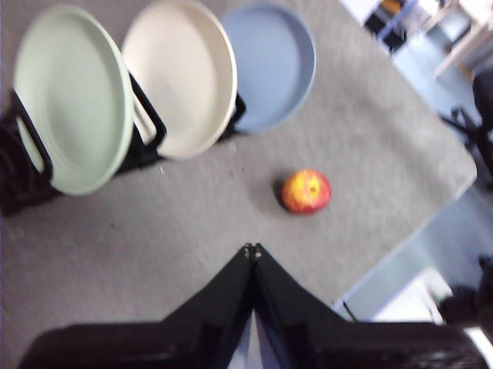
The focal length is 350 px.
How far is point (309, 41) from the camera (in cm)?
51.1
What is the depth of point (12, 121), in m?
0.434
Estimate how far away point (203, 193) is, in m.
0.516
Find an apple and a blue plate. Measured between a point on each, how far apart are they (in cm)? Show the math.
Apple: at (305, 192), depth ≈ 51.5 cm
Blue plate: at (273, 44), depth ≈ 54.4 cm
Offset across the image ≈ 23.5 cm
Depth offset = 54.4 − 51.5 = 2.9 cm
Distance = √(offset across the image² + depth offset²) = √(23.5² + 2.9²) = 23.7 cm
